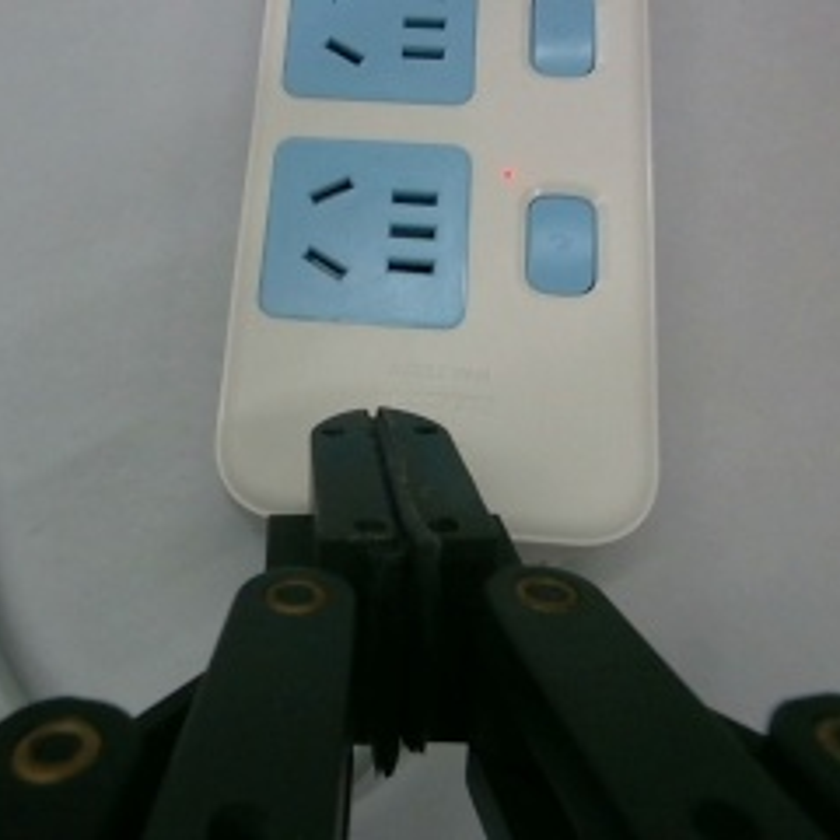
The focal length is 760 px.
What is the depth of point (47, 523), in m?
0.149
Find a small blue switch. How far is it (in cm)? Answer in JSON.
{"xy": [561, 215], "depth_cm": 12.9}
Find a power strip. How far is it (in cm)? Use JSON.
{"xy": [442, 271], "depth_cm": 12.7}
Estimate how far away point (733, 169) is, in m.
0.162
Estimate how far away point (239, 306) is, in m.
0.127
